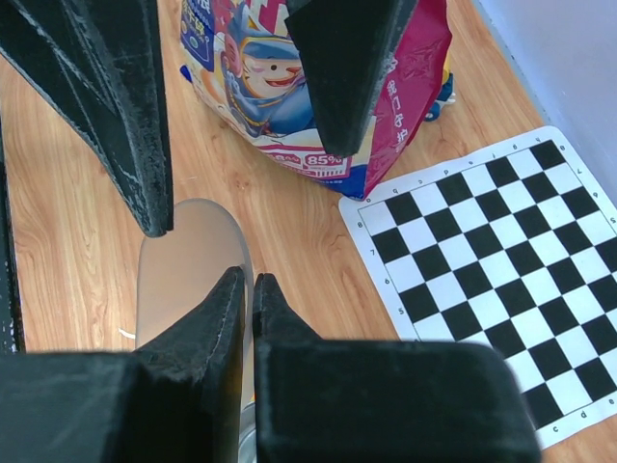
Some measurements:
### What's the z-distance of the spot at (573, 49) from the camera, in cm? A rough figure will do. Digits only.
56

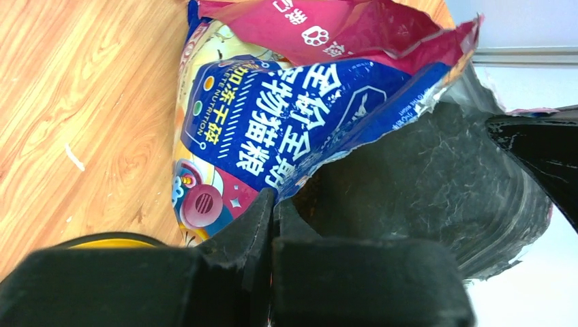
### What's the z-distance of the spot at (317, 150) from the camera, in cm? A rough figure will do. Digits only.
17

